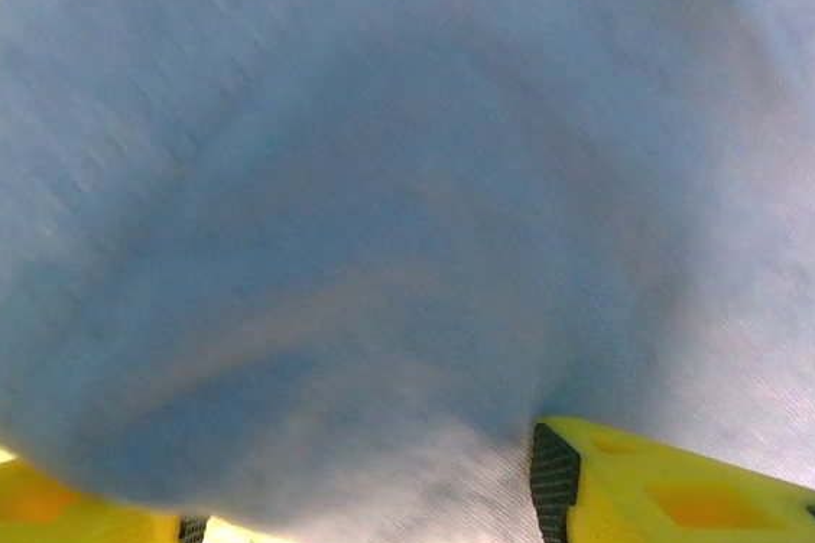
fingertip distance (the t-shirt at pixel 331,181) - 4 cm
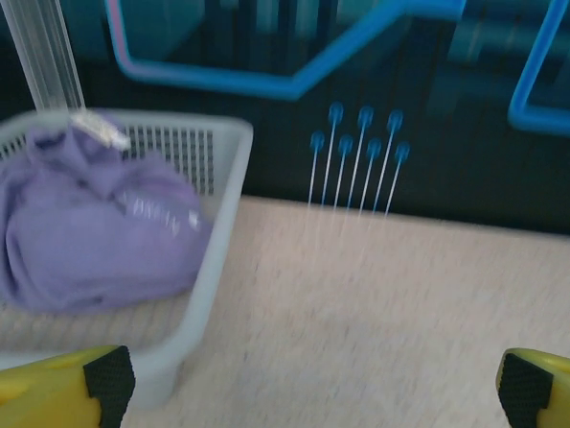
fingertip distance (the t-shirt at pixel 91,230) - 26 cm
